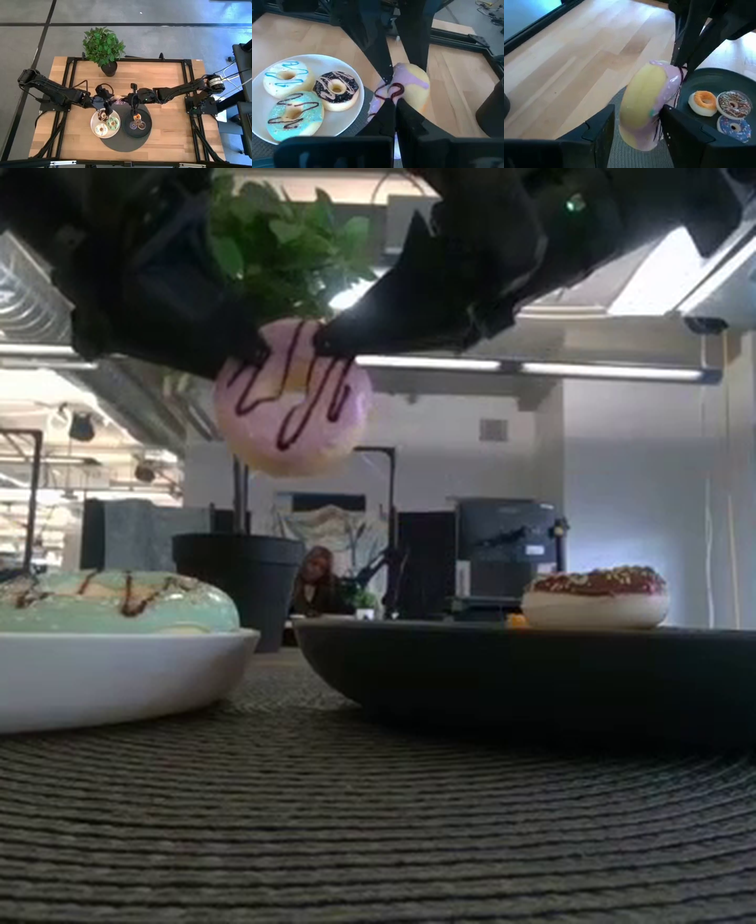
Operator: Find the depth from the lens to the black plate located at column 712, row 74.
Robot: It's roughly 309 millimeters from the lens.
